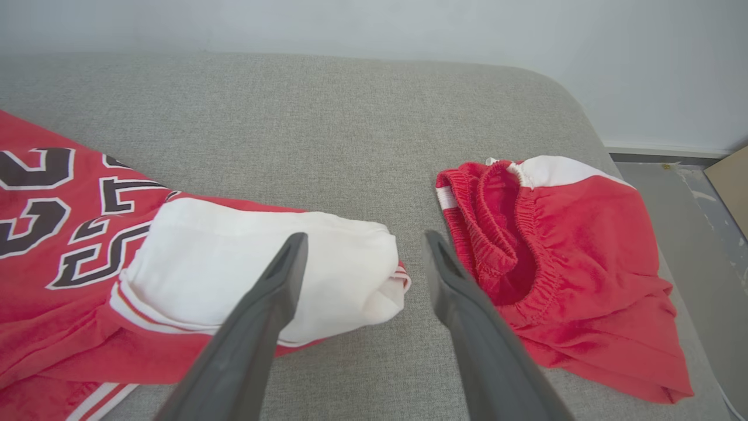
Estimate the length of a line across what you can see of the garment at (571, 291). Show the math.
Actual size ≈ 16.3 cm
Opposite edges: (527, 160), (602, 383)
Size in the image = √((602 − 527)² + (383 − 160)²) = 235 px
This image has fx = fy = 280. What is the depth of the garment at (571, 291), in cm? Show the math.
Depth = focal length × actual size / size in the image = 280 × 16.3 / 235 = 19.4 cm
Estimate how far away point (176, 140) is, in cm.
22.5
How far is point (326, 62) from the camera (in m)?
0.303
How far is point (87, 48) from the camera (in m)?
0.400
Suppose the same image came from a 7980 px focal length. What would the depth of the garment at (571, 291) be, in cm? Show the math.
Depth = focal length × actual size / size in the image = 7980 × 16.3 / 235 = 553.5 cm
